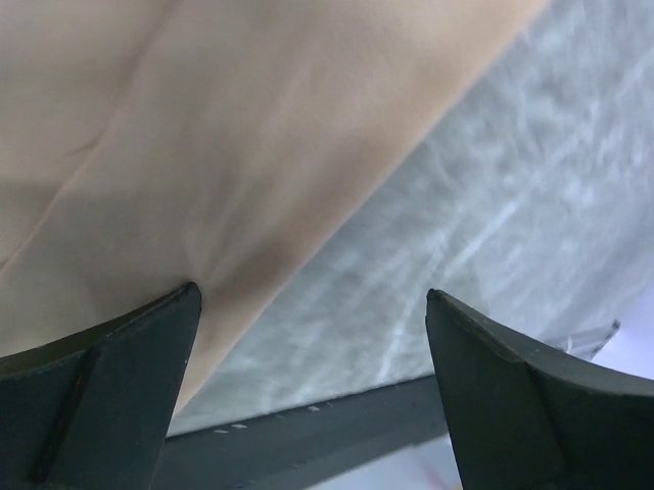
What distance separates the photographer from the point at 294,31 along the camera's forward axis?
0.11 metres

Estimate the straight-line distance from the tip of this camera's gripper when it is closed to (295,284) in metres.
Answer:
0.03

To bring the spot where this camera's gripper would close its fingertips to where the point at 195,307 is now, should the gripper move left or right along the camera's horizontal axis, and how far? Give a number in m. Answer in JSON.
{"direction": "left", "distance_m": 0.042}

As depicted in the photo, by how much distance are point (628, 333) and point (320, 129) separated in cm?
68.5

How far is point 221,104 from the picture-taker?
0.11 m

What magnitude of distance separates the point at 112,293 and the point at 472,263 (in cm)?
20.1

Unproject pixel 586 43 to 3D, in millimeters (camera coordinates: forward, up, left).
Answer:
(178, 92, -117)

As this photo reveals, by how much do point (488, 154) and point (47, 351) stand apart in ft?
0.61

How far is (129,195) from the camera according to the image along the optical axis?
0.383 ft

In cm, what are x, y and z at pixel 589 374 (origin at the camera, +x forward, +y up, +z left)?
(7.1, -2.3, -4.7)

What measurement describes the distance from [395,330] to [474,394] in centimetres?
15.3

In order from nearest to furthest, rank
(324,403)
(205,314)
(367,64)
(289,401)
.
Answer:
1. (367,64)
2. (205,314)
3. (289,401)
4. (324,403)

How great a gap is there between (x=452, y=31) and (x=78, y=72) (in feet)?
0.38

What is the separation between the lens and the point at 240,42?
4.21 inches

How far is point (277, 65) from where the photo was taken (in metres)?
0.12

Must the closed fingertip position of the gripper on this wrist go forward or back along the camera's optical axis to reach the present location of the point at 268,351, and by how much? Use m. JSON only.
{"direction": "forward", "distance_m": 0.048}

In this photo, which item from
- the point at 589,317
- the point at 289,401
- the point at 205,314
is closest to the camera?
the point at 205,314

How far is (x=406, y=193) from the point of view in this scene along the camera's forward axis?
0.583ft

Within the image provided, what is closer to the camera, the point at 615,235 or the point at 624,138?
the point at 624,138

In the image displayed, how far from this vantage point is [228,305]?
162mm

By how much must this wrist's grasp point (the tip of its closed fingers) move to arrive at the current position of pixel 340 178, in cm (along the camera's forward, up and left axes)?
(0.4, 4.4, -1.2)

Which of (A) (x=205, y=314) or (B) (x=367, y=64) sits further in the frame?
(A) (x=205, y=314)

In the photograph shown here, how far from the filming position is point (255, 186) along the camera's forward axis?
137 mm

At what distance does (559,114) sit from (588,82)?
2.0 centimetres

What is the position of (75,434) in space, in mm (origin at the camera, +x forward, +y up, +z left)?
(79, -37, 50)

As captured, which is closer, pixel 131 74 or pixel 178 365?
pixel 131 74

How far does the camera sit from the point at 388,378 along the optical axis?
0.29m
